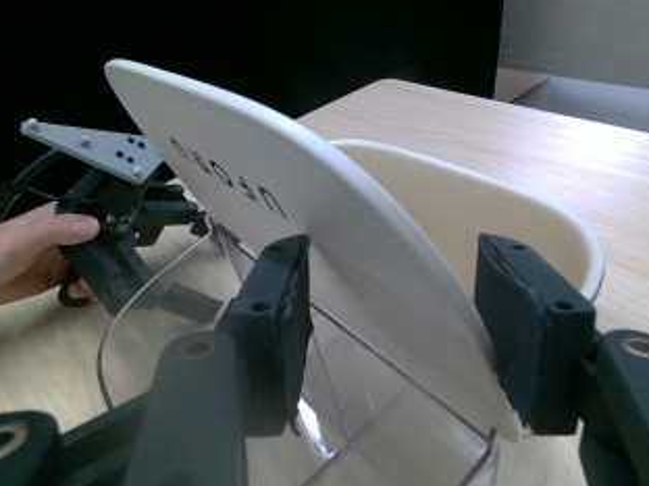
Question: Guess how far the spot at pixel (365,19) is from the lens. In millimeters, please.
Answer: 1207 mm

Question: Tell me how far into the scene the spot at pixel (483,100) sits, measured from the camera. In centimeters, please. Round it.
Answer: 57 cm

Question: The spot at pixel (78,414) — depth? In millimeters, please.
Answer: 311 mm

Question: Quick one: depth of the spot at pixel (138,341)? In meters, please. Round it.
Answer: 0.21 m

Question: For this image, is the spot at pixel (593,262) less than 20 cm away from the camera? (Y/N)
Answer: Y

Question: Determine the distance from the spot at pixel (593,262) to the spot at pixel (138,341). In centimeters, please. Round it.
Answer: 18 cm

